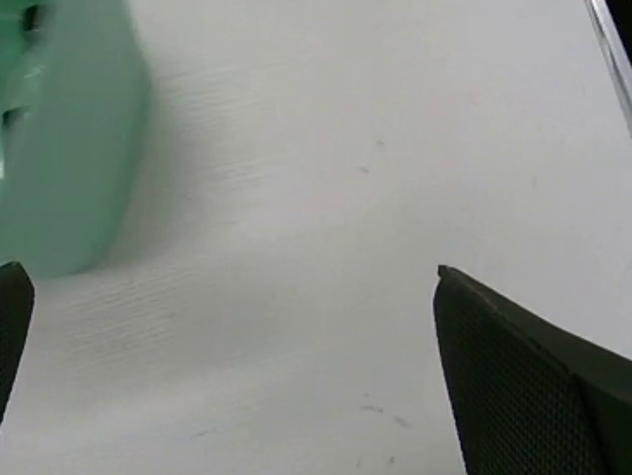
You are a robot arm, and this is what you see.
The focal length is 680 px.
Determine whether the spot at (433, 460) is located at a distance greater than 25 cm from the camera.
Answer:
Yes
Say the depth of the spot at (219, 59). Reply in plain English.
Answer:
That's 47.1 cm.
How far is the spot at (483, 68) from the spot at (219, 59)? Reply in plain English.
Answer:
18.9 cm or so.
